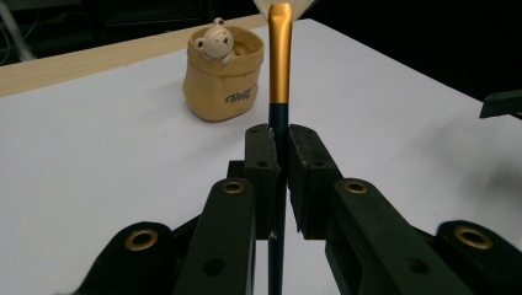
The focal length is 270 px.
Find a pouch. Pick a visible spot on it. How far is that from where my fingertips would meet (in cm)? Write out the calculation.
Where the fingertips would meet: pixel (284, 152), depth ≈ 11.2 cm
Pouch: pixel (223, 76), depth ≈ 25.6 cm
Ahead = object depth − fingertip depth = 25.6 − 11.2 = 14.4 cm
Right of the fingertips ≈ -4.6 cm
Down from the fingertips ≈ -7.0 cm
Total distance = √(ahead² + right² + down²) = √(14.4² + (-4.6)² + (-7.0)²) = 16.7 cm
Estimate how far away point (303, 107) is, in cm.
34.1
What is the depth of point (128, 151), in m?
0.251
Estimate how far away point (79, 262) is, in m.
0.180
